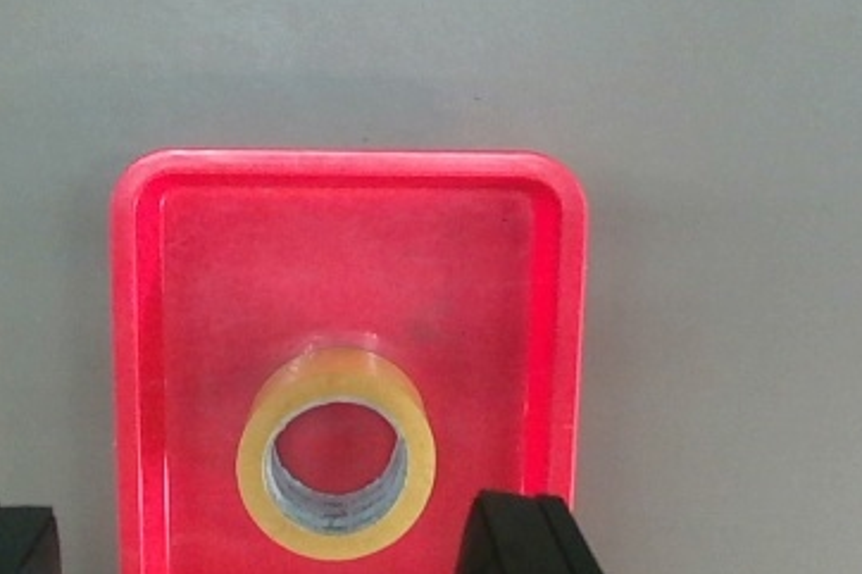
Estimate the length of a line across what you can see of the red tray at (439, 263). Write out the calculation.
True span: about 26.5 cm
Opposite edges: (118, 424), (575, 428)
Span in pixels = sqrt((575 - 118)^2 + (428 - 424)^2) = 457 px
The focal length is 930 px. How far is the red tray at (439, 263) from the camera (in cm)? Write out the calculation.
Depth = focal length * true span / span in pixels = 930 * 26.5 / 457 = 53.9 cm
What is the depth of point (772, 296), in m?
0.55
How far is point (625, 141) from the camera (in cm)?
53.7
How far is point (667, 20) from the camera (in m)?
0.53
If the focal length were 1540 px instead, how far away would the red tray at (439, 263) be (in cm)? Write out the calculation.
Depth = focal length * true span / span in pixels = 1540 * 26.5 / 457 = 89.3 cm
